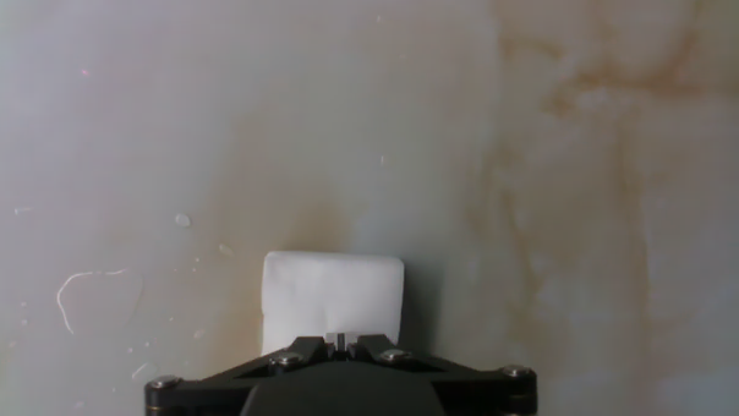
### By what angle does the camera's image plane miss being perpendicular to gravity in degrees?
5 deg

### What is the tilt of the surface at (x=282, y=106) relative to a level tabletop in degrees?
0 deg

